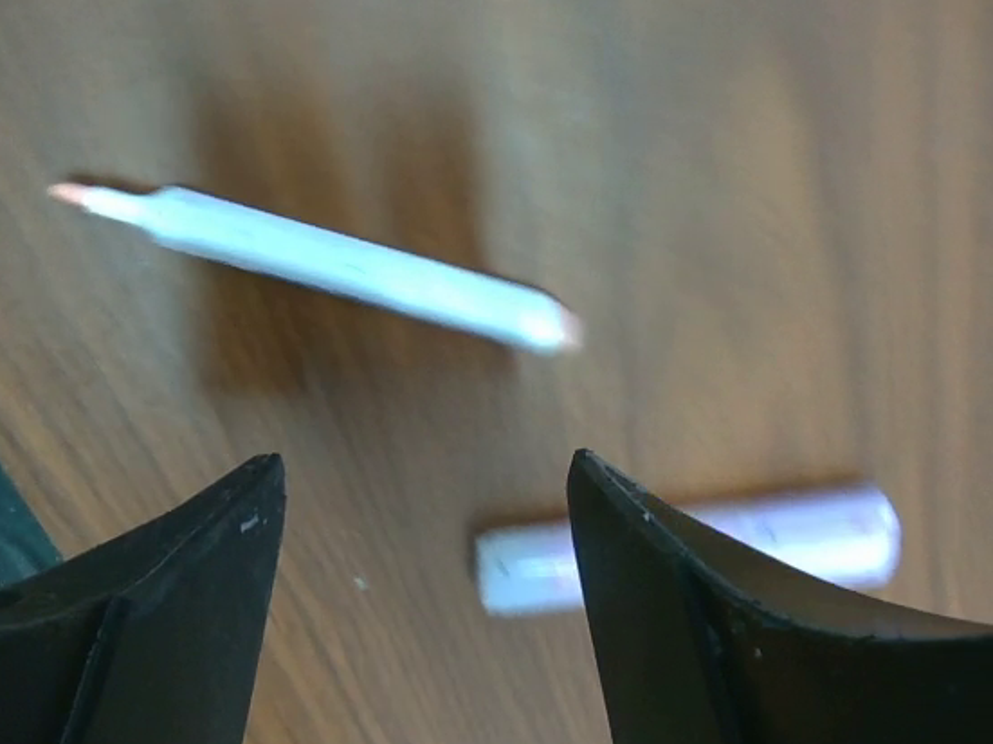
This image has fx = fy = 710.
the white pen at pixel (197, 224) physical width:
1.2 centimetres
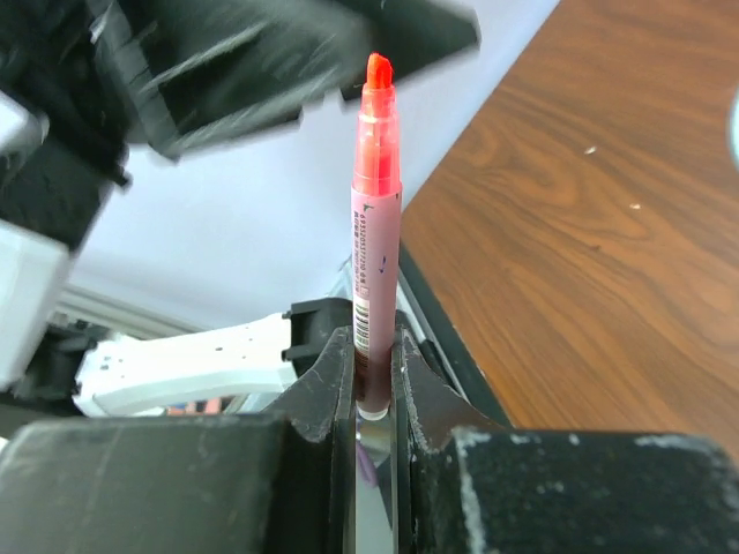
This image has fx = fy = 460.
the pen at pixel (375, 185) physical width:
1.0 centimetres
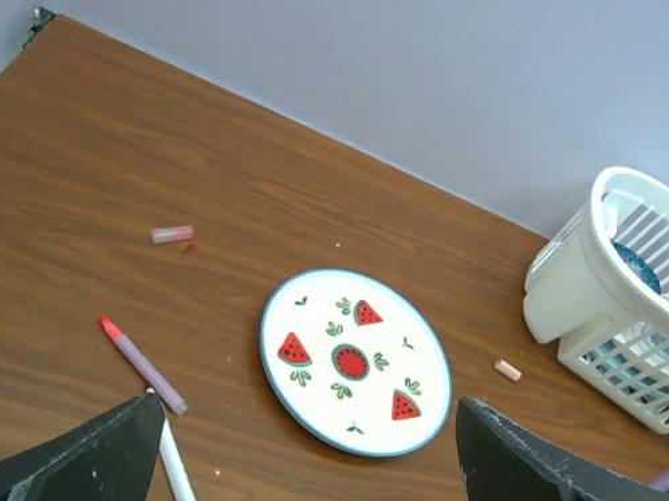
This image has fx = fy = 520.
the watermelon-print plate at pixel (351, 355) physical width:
20.4 centimetres
